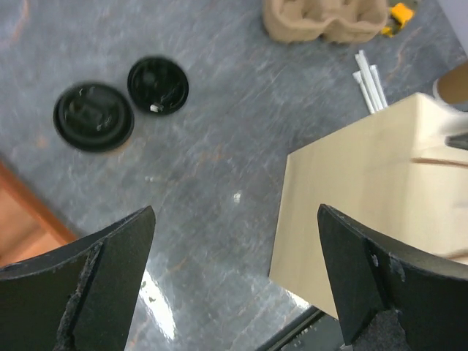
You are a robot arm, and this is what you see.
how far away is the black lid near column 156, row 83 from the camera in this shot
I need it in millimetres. Maybe 443mm.
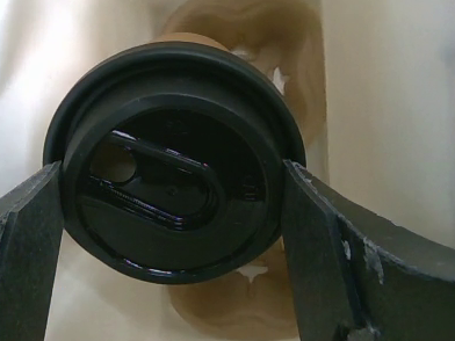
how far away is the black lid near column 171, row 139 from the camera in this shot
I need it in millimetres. Maybe 138mm.
